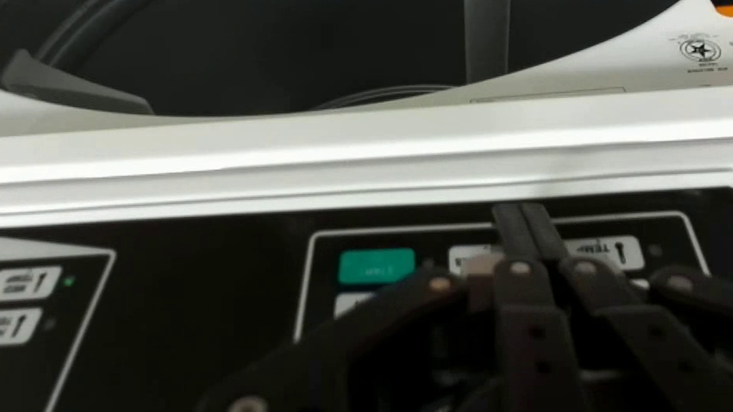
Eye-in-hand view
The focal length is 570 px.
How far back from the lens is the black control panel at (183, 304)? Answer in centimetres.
18.8

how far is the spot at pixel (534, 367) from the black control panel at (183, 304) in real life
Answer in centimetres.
13.0

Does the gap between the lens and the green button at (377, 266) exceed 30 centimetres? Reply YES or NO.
NO.

